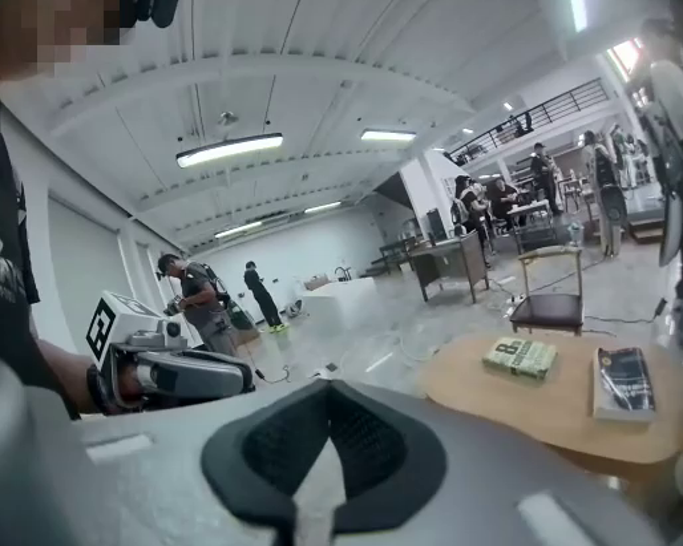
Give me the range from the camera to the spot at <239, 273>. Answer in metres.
Depth: 4.570 m.
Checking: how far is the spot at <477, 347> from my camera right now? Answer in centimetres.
About 79.6 cm.
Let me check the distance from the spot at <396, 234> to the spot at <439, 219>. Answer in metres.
1.223 m or so.
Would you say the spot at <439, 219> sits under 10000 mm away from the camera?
yes
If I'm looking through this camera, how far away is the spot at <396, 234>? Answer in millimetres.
I'd estimate 5498 mm.
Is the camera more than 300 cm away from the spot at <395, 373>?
no
